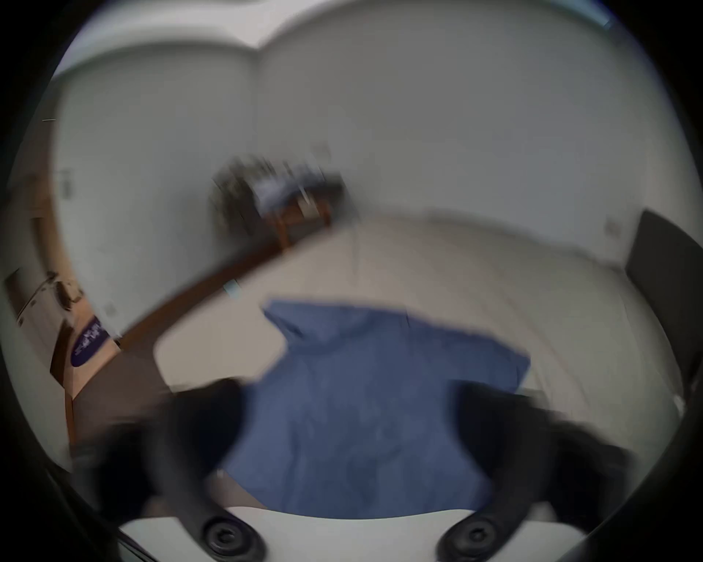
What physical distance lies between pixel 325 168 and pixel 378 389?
5.277 feet

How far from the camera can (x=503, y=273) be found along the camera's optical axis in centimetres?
64.8

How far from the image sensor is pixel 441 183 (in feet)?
3.751

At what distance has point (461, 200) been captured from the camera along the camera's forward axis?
1.130 meters

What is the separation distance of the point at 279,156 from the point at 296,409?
199.7 centimetres

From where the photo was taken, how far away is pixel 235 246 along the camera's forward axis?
5.824 ft

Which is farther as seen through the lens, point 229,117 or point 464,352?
point 229,117

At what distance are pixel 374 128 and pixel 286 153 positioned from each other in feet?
2.811

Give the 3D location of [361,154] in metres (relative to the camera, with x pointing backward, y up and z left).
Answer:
(-1.306, 0.906, -0.072)

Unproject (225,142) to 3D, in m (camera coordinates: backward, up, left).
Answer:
(-1.342, 1.230, 1.112)

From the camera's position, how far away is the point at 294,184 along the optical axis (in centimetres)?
109.3

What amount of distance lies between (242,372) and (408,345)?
363mm

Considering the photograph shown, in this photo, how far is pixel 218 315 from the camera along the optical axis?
1.785 ft

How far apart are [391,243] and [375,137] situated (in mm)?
855

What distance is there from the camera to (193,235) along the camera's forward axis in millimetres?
1401

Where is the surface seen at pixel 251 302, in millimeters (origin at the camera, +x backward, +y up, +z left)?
(-592, -64, 309)

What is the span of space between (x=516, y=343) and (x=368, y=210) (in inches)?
52.74

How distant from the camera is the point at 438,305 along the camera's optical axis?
0.531 metres

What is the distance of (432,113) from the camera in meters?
0.935

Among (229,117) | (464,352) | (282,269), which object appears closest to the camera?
(464,352)

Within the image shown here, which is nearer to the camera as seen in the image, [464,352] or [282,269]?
[464,352]

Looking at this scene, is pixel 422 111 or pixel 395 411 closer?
pixel 395 411

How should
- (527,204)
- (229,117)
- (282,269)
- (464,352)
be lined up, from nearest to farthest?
(464,352) < (282,269) < (527,204) < (229,117)
